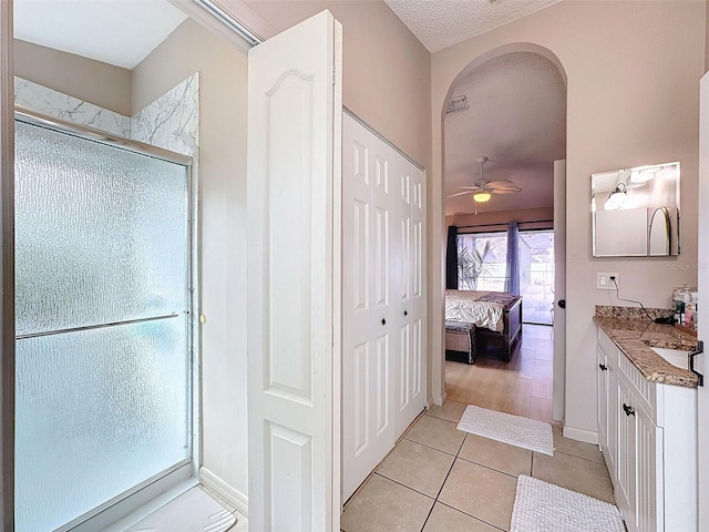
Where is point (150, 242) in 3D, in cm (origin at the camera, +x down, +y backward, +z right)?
(-14, -171, -118)

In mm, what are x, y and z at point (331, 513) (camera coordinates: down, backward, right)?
(844, -1008, -77)

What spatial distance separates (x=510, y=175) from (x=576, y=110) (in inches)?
142

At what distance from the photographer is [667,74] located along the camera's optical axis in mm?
1838

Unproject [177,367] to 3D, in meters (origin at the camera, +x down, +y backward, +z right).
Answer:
(0.62, -1.79, -1.07)

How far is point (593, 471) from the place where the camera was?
1770 millimetres

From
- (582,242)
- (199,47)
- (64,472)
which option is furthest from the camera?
(582,242)

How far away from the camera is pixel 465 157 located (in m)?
4.58

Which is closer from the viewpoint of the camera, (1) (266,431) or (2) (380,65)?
(1) (266,431)

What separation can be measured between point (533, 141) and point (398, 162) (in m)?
3.00

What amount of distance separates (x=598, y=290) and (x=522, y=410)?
3.91 feet

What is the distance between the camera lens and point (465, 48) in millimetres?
2438

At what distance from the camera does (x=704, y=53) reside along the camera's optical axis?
1.76 m

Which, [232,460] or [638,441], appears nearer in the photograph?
[638,441]

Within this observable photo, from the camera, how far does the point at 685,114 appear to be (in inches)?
70.9

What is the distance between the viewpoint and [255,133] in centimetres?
114

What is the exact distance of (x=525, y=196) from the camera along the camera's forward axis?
638 cm

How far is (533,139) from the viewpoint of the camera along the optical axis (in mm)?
3912

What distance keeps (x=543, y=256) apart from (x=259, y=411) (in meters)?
7.73

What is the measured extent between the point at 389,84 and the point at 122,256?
1945 mm

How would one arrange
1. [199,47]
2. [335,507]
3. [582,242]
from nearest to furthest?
[335,507] < [199,47] < [582,242]

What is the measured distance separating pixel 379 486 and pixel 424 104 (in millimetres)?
2786

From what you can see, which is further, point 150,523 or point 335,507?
point 150,523
